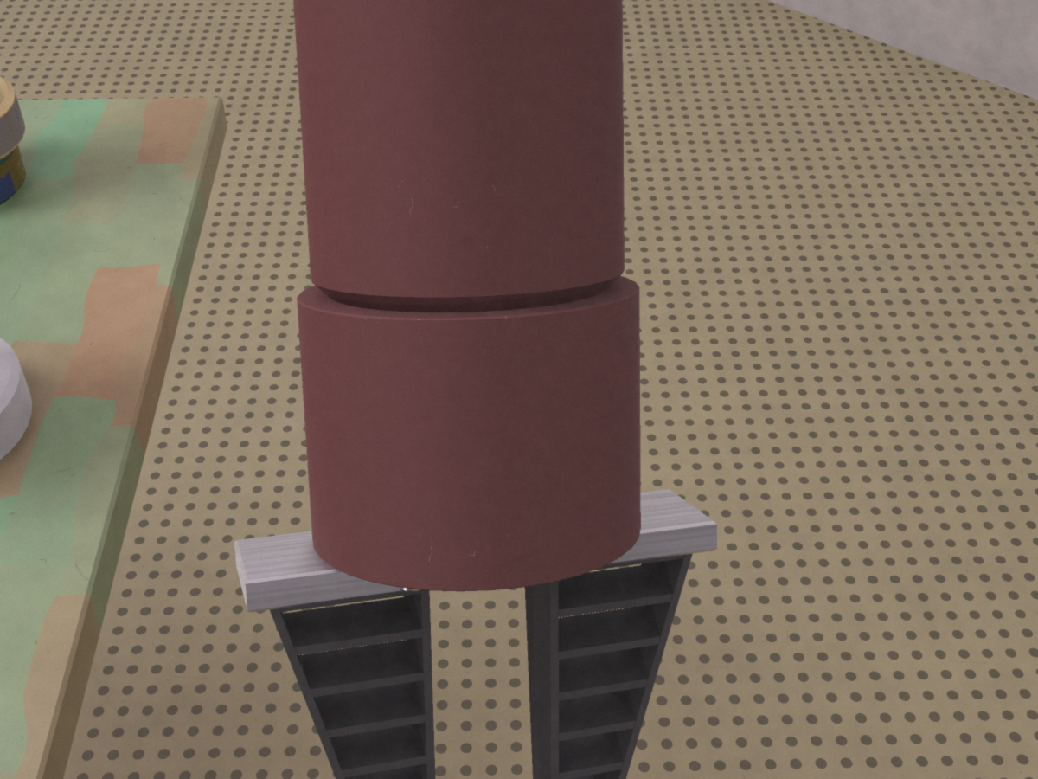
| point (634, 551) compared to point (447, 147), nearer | point (447, 147) |
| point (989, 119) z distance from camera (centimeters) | 252.5 |
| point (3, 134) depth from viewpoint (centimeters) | 88.2 |
